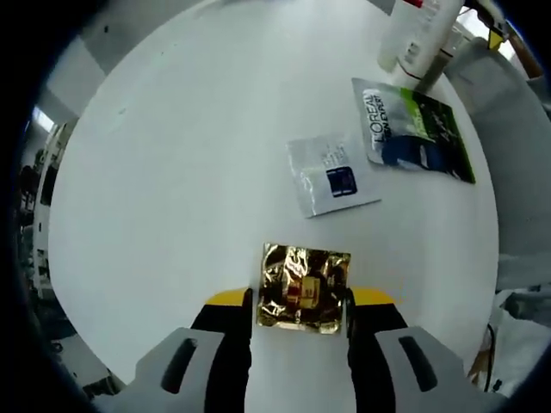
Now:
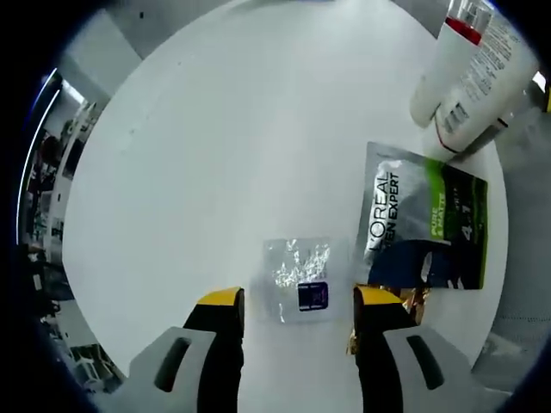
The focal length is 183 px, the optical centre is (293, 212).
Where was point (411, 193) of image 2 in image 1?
[393, 105]
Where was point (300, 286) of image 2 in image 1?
[327, 174]
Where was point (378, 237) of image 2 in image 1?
[379, 132]
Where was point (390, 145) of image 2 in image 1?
[369, 80]
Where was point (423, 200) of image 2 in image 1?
[403, 109]
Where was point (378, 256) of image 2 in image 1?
[384, 146]
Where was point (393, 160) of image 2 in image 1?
[373, 88]
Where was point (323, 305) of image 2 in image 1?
[353, 188]
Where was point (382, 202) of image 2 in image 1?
[374, 111]
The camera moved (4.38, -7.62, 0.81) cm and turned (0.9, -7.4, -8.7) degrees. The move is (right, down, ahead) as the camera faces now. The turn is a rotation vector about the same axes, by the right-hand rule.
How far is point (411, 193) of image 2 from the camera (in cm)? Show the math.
Same point in image 1: (393, 105)
Lens distortion: too large to triangulate
Depth by eye ≈ 12.8 cm
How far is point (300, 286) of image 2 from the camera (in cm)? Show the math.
Same point in image 1: (327, 174)
Lens distortion: small
Corrected for the turn = (327, 174) rotated by (-0.9, 7.4, 8.7) degrees = (357, 183)
Disparity in y = 183 - 286 = -103 px
Pixels from centre = 183 - 212 = -29 px
Depth = (focal length × move down - pixels from centre × move ahead) / disparity = (183 × (-7.62) - (-29) × 0.81) / (-103) = (-1394.46 - (-23.49)) / (-103) = -1370.97 / (-103) = 13.3 cm
